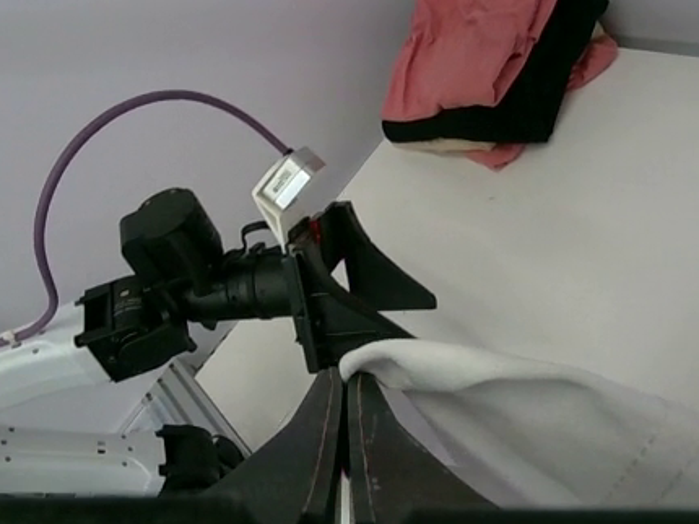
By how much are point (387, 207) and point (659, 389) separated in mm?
461

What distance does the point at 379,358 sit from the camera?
0.137m

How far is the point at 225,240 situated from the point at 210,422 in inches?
10.88

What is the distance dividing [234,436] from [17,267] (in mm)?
359

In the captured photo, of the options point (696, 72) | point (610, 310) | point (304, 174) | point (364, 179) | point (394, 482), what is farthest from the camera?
point (364, 179)

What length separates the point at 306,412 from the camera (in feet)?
0.356

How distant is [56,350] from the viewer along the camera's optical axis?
50.7 centimetres

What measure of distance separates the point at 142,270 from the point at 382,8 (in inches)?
26.48

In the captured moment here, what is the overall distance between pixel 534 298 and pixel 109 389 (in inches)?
25.69

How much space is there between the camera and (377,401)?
0.115m

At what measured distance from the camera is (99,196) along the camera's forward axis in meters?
0.849

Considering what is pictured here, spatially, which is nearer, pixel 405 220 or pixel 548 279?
pixel 548 279

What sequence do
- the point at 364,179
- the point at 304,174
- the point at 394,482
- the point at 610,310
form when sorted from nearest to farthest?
the point at 394,482
the point at 304,174
the point at 610,310
the point at 364,179

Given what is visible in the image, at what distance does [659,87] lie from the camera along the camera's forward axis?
75.7cm

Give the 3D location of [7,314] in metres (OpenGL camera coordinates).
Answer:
(-0.450, -0.070, -0.828)

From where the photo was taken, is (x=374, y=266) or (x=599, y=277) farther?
(x=599, y=277)

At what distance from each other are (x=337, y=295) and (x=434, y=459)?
385 mm

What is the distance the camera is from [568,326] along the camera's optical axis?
2.152ft

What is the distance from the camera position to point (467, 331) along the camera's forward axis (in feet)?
2.377

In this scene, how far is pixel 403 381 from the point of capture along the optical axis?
0.451ft

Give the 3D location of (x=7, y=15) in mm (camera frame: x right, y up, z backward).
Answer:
(-379, 272, -718)

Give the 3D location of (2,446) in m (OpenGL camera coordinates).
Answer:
(-0.325, -0.173, -0.581)

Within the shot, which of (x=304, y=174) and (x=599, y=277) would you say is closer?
(x=304, y=174)
